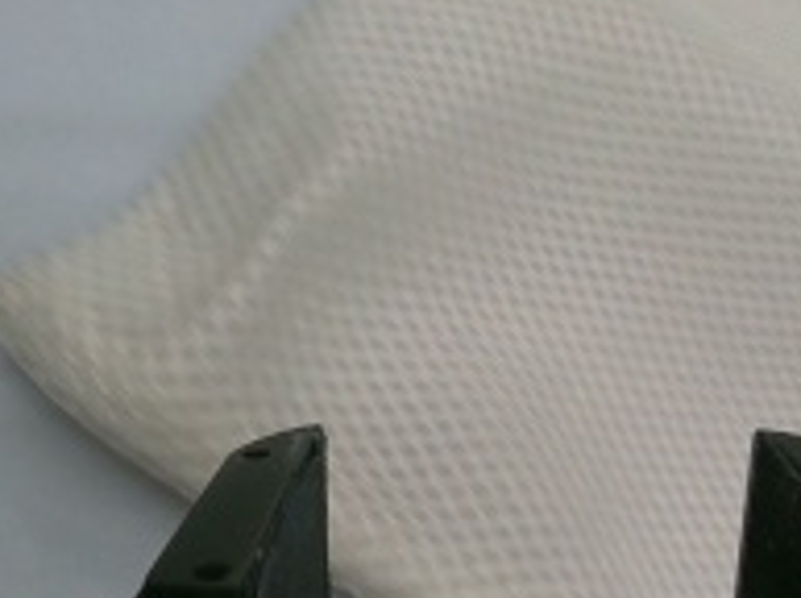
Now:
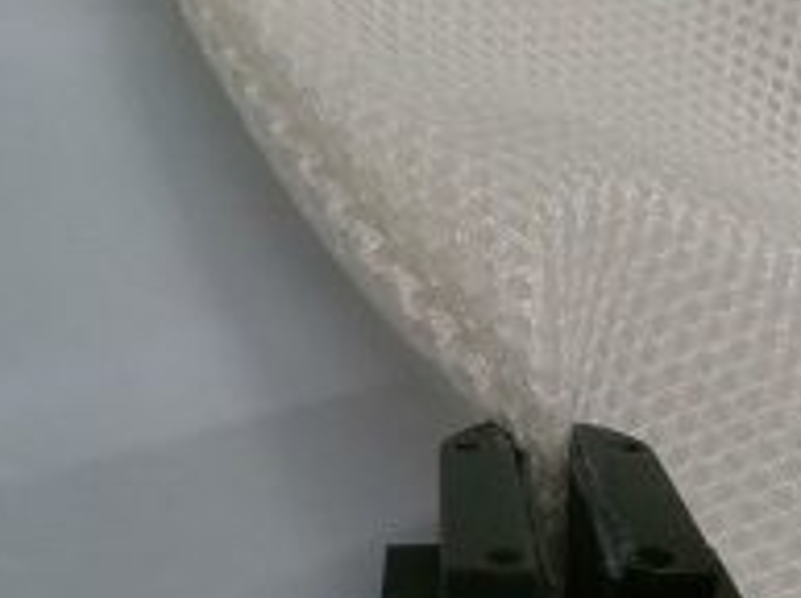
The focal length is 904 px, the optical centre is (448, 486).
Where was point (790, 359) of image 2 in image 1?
out of view
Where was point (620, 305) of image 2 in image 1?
out of view
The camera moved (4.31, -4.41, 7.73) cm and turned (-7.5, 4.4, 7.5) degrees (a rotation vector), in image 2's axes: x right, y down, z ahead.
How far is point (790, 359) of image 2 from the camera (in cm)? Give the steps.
Match in image 1: out of view, so can't triangulate
Depth by eye ≈ 15.9 cm
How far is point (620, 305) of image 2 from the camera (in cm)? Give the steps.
Match in image 1: out of view, so can't triangulate
Depth by eye ≈ 14.7 cm
